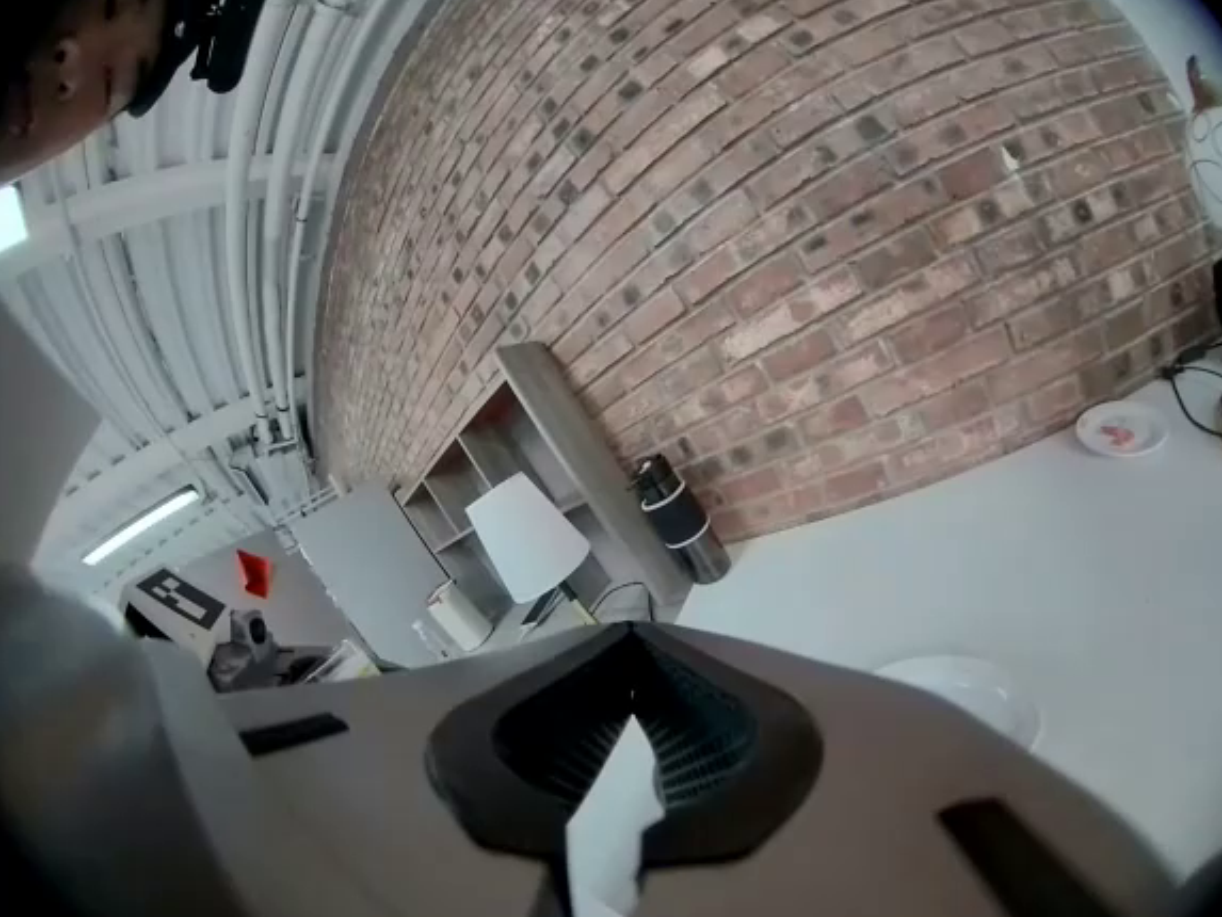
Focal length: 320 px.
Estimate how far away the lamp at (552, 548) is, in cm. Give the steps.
Actual size ≈ 14.4 cm
Edge pixels: (502, 577), (580, 533)
Size in the image = √((580 - 502)² + (577 - 533)²) = 90 px
Depth = focal length · actual size / size in the image = 320 · 14.4 / 90 = 51.2 cm
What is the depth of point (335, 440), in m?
1.819
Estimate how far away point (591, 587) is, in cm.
81.5
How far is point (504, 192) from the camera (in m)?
0.530
